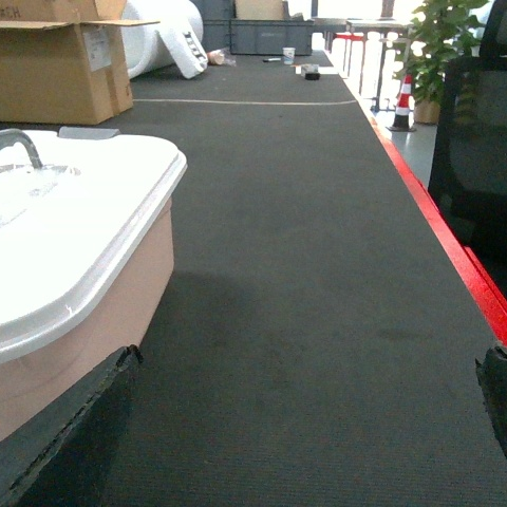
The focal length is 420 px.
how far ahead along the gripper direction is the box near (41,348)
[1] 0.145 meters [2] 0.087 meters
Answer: 2
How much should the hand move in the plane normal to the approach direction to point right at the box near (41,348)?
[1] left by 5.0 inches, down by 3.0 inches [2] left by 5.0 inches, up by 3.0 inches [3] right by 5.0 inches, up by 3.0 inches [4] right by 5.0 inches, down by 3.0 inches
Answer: 1
